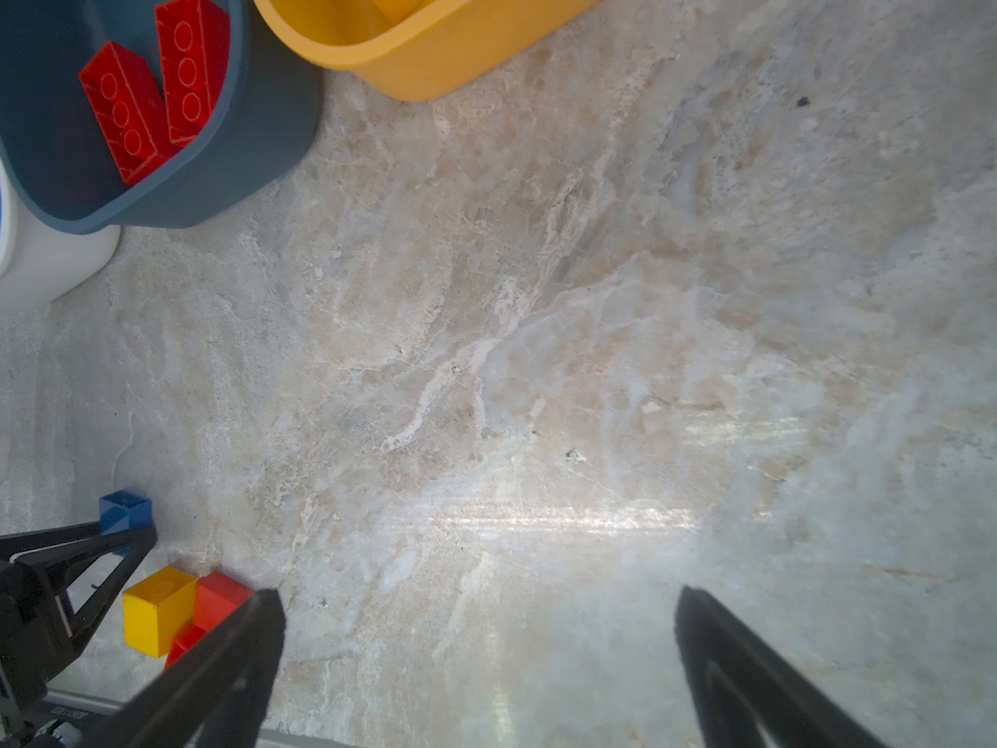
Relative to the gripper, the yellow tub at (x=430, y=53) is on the left.
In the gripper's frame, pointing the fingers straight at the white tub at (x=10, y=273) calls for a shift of 264 mm left and 29 mm up.
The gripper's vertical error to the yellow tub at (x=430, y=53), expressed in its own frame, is 118 mm up.
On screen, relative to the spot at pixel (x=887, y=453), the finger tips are lower.
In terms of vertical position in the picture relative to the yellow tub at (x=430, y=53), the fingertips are further down.
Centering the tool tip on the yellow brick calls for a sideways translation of 214 mm left.
